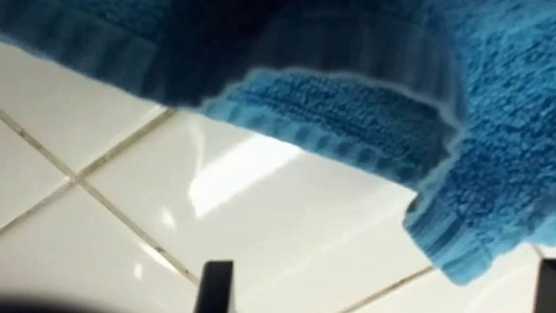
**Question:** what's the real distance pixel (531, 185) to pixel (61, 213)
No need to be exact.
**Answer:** Approximately 6 inches.

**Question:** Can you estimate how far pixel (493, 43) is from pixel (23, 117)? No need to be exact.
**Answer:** Approximately 6 inches.

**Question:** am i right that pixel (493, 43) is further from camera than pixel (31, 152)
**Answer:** No.

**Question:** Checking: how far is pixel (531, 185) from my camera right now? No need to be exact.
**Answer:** Approximately 8 inches.

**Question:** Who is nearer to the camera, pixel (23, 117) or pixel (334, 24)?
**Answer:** Pixel (334, 24).

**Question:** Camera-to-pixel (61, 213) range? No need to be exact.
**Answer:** Approximately 9 inches.

